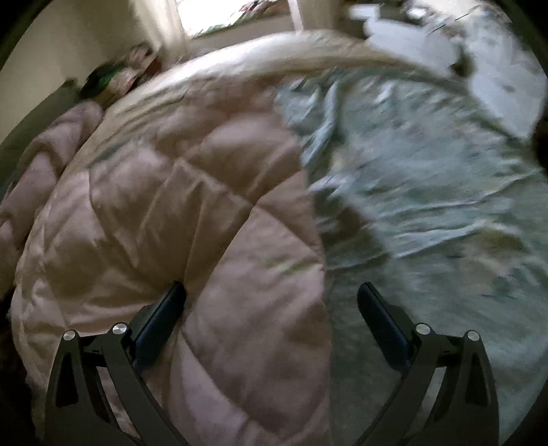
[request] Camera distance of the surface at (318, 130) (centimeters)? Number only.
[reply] 22
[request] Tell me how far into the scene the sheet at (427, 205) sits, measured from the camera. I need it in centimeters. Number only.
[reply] 15
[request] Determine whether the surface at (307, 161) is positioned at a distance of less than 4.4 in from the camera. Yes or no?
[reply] no
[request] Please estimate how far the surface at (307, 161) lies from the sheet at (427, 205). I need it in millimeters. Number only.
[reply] 118
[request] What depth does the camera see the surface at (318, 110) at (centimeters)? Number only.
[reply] 25
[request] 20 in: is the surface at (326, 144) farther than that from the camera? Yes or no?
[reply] no
